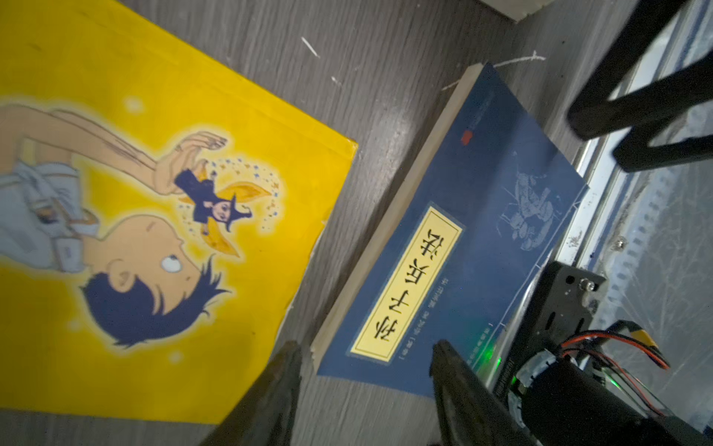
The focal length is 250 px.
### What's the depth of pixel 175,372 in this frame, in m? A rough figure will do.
Roughly 0.11 metres from the viewpoint.

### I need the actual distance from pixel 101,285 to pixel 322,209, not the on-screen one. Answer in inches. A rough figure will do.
The distance is about 4 inches.

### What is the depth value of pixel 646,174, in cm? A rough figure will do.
About 21 centimetres from the camera.

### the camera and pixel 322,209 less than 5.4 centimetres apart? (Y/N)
N

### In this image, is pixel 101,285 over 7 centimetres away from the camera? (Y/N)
Y

